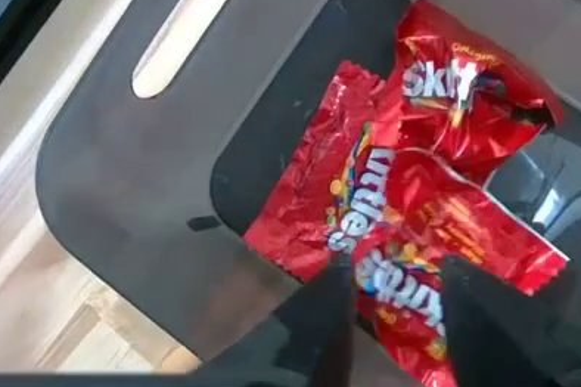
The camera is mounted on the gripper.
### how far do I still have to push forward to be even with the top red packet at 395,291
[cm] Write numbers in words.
five centimetres

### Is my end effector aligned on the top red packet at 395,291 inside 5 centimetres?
yep

